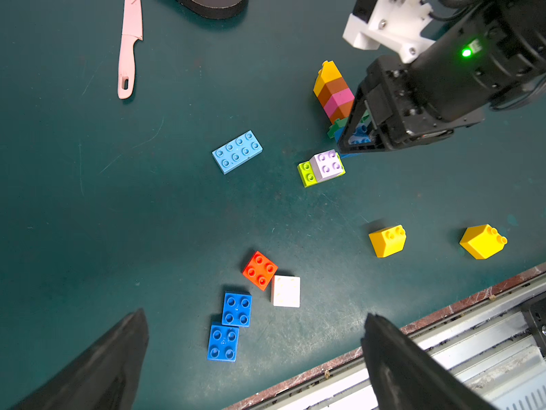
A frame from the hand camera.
What's the left/right, up/down, in/out move that gets the jaws onto the pink knife seen at (130, 53)?

left 18.2 centimeters; up 11.4 centimeters; forward 32.3 centimeters

